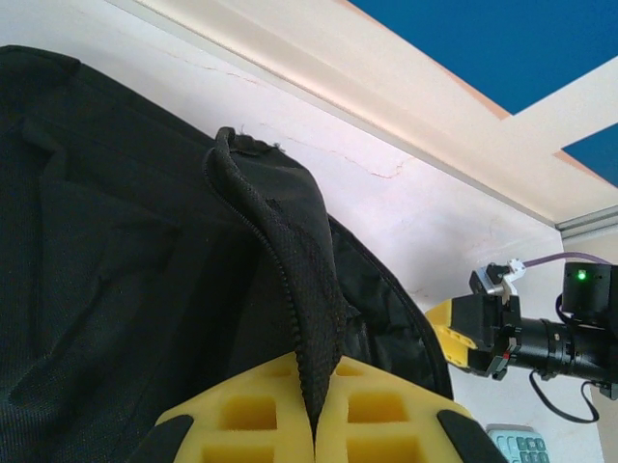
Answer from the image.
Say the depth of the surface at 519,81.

0.503 meters

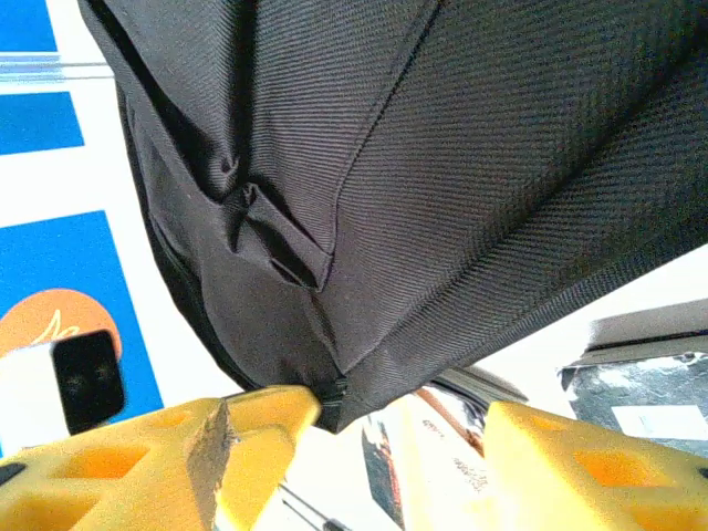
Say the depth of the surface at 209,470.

0.084 meters

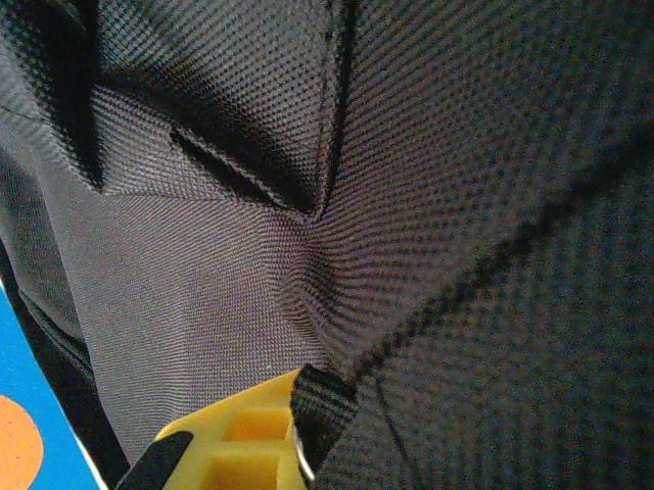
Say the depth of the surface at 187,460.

0.057 meters

